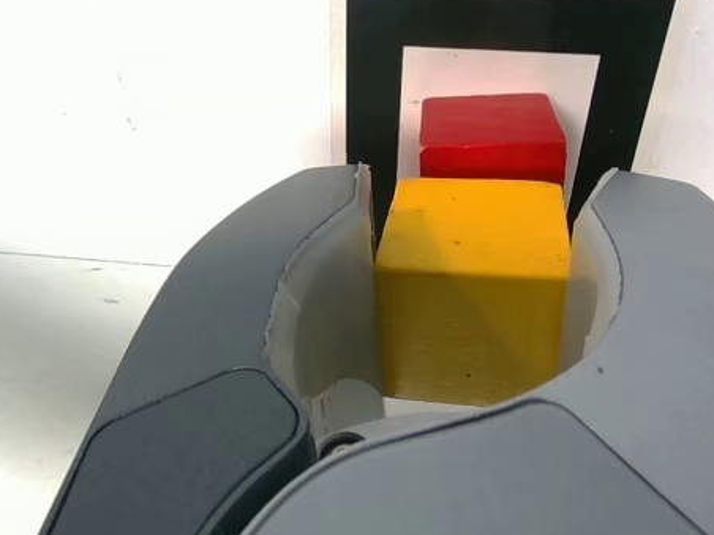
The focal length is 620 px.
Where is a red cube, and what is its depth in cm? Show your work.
Position in the image: (481, 134)
Endpoints: (420, 131), (564, 140)
Size in pixels = √((564 - 420)² + (140 - 131)²) = 144 px
Real size ≈ 3.9 cm
Depth = focal length × real size / size in pixels = 620 × 3.9 / 144 = 16.8 cm
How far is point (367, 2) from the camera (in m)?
0.188
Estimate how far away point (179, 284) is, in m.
0.091
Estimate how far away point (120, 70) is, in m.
0.207
